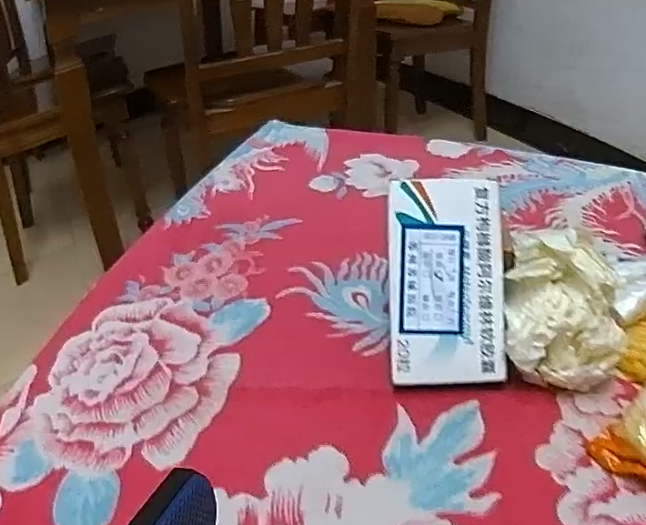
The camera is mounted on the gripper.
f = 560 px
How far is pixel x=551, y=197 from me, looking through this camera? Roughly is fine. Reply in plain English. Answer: The camera depth at pixel x=551, y=197 is 39 cm.
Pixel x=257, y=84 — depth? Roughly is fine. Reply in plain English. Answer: The camera's distance to pixel x=257, y=84 comes out to 114 cm.
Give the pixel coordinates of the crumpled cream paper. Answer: x=560, y=308
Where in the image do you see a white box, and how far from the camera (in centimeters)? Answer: x=447, y=286, 24 cm
